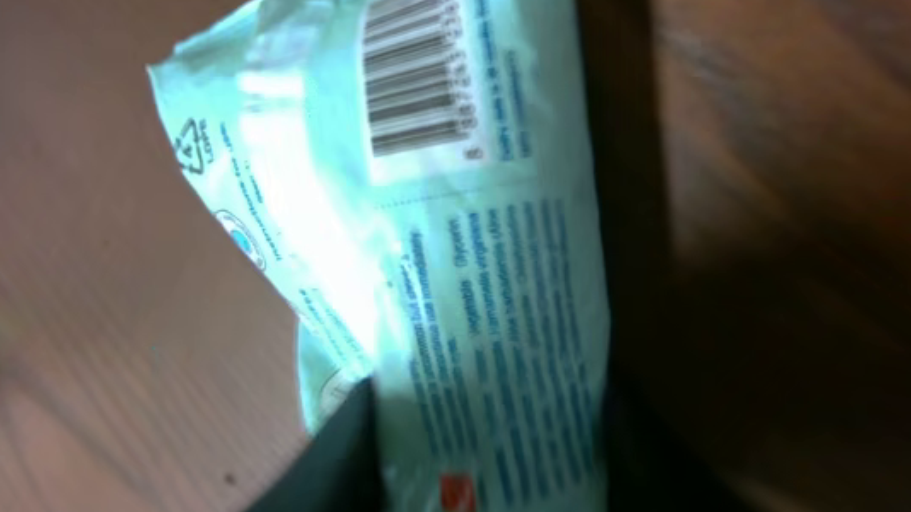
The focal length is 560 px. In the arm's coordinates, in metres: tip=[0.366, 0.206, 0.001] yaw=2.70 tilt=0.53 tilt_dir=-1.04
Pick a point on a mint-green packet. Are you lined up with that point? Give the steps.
Mint-green packet: pixel (371, 103)
Spot straight below the gripper: (506, 390)
Gap right in the image ≈ -0.005 m
Gap up in the image ≈ 0.052 m
Image right, in the arm's axes = (cos(yaw), sin(yaw)) = (cos(2.70), sin(2.70)) = (-0.904, 0.427)
Image up, in the arm's axes = (-sin(yaw), cos(yaw)) = (-0.427, -0.904)
Move = gap right × image right + gap up × image up = -0.005 × (-0.904, 0.427) + 0.052 × (-0.427, -0.904) = (-0.018, -0.049) m
Goal = tip + move = (0.366, 0.206) + (-0.018, -0.049) = (0.348, 0.157) m
Distance to move = √((-0.018)² + (-0.049)²) = 0.052 m
Lined up (within 0.02 m)? 0.052 ≥ 0.02, so no
